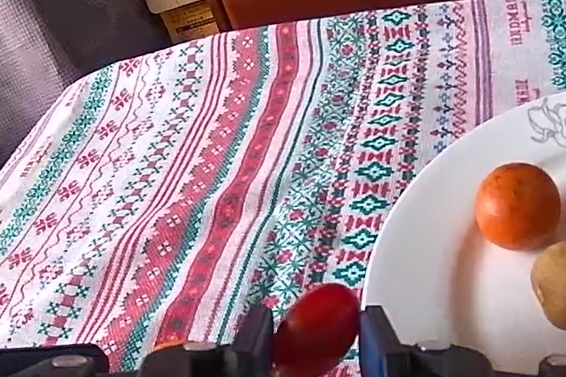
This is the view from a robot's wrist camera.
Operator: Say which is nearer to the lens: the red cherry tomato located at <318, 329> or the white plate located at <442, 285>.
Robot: The red cherry tomato.
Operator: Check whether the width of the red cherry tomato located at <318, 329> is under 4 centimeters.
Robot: Yes.
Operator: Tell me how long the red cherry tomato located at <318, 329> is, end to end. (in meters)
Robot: About 0.026 meters.
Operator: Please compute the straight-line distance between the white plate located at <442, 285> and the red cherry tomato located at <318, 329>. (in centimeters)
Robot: About 8.0 centimeters.
